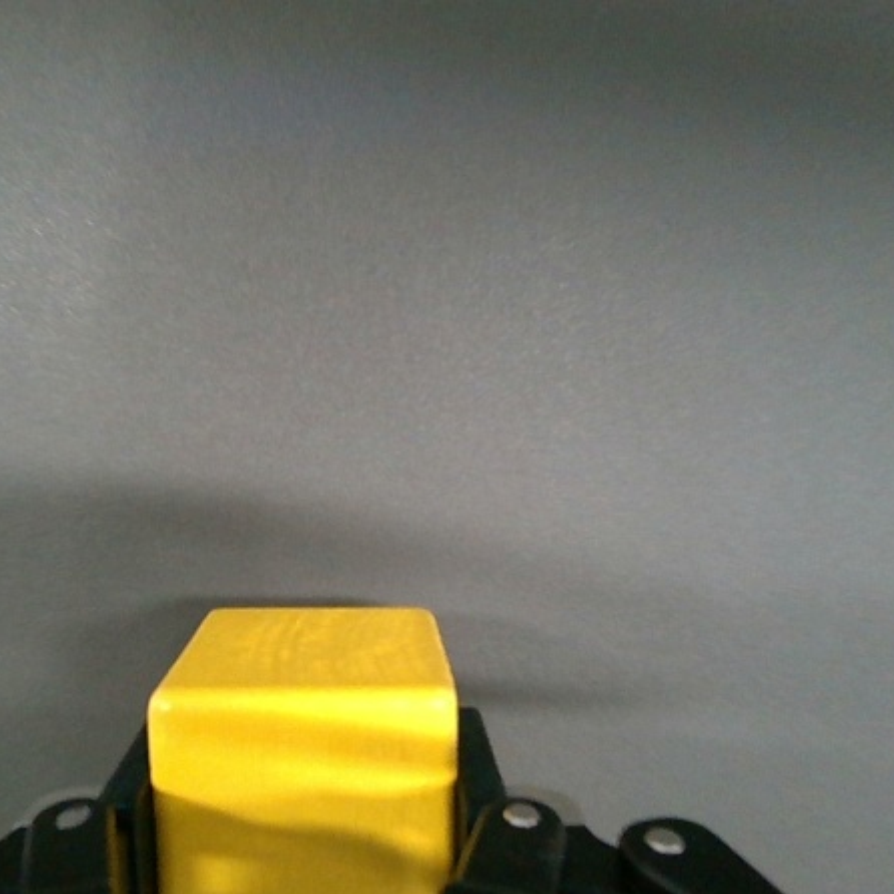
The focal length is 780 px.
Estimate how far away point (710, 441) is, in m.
0.20
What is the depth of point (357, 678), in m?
0.13
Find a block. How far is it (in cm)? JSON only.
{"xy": [301, 722], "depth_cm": 12.0}
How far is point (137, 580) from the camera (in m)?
0.20
